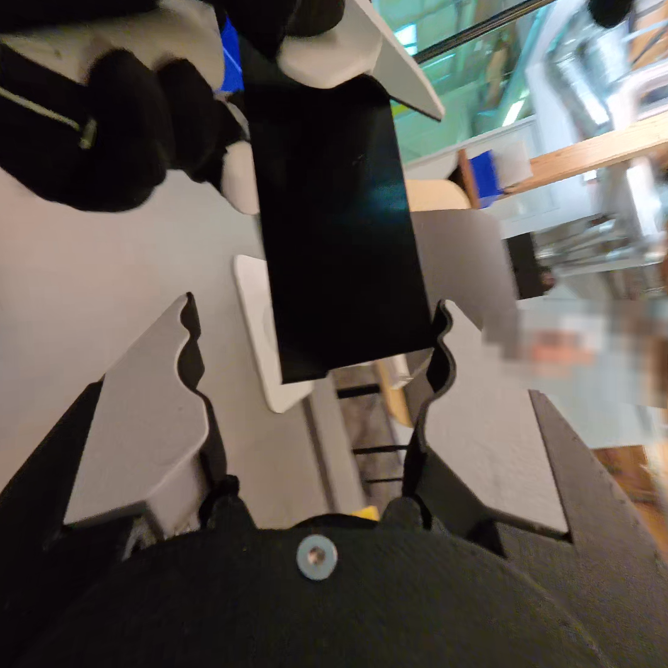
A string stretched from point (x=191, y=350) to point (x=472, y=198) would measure 1.72 m.
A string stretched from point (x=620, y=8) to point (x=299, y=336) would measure 2.14 m.
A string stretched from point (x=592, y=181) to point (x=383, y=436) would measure 3.55 m.
